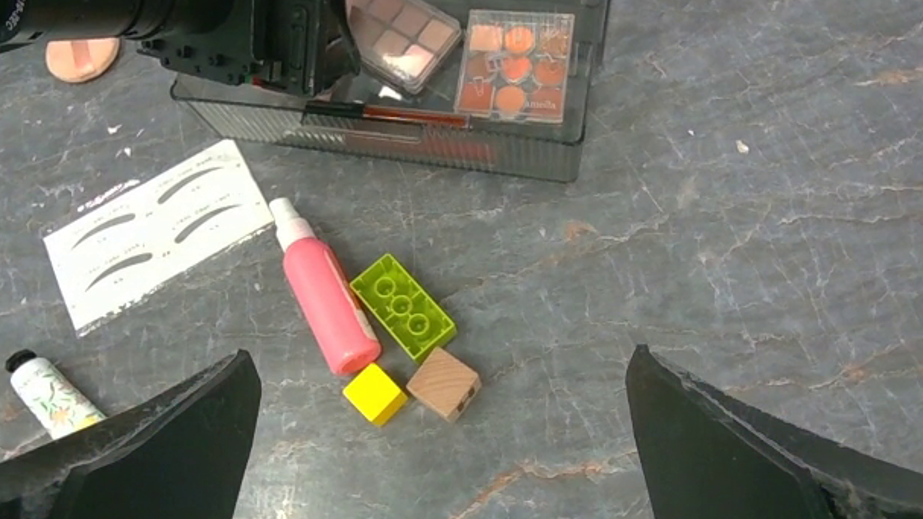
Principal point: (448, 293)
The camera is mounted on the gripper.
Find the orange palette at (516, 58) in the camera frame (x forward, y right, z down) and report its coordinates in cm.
(40.0, 4.1, -14.3)
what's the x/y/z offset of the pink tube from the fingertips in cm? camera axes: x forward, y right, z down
(24.1, -6.9, -1.0)
